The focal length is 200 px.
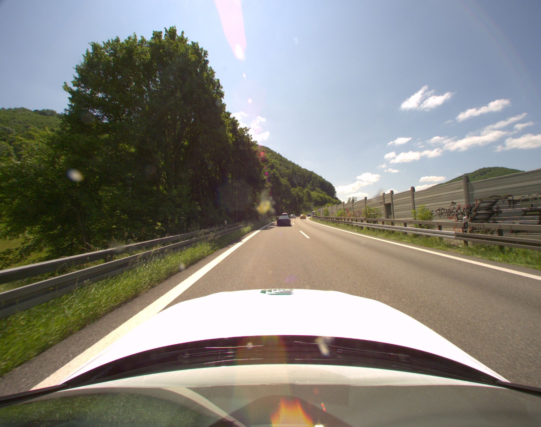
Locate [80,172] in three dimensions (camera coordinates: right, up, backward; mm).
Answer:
(-12388, 2497, -12916)

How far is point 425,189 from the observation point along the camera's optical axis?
42.3 feet

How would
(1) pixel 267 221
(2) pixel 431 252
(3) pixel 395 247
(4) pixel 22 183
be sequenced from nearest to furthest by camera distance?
(2) pixel 431 252, (3) pixel 395 247, (4) pixel 22 183, (1) pixel 267 221

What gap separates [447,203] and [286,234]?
9.98 metres

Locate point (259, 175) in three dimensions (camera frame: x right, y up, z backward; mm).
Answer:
(-2696, 6760, -37384)

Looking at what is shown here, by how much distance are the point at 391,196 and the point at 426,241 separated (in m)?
8.00

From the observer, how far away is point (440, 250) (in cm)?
795

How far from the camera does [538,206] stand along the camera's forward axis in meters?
7.70

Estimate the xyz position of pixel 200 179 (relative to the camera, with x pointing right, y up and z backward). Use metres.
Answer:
(-11.64, 5.13, -31.99)

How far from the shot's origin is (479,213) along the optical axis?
31.4ft

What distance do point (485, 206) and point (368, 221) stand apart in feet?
28.4

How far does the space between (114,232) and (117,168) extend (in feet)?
14.0

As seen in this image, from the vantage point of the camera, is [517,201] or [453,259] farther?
[517,201]

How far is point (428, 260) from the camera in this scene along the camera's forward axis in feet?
21.0

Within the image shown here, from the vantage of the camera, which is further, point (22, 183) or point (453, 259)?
point (22, 183)

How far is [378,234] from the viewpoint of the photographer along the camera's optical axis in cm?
1426

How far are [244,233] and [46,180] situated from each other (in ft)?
40.0

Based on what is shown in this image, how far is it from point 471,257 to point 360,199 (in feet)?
57.1

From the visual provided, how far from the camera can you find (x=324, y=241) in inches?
443

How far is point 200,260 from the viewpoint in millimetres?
6974

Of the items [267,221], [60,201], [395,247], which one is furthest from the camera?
[267,221]

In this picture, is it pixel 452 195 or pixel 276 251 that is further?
pixel 452 195

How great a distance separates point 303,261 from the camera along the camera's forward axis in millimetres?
6415
